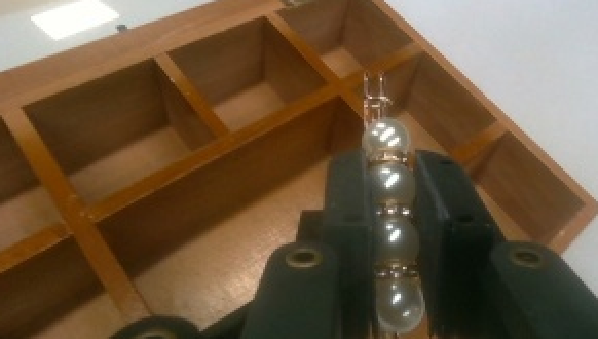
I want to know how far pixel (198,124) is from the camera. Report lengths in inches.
8.3

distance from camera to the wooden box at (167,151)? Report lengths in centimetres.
24.8

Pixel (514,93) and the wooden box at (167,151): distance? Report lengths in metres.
0.238

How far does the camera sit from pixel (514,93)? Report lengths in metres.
0.307

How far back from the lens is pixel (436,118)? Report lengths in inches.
10.3

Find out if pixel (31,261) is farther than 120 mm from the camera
yes

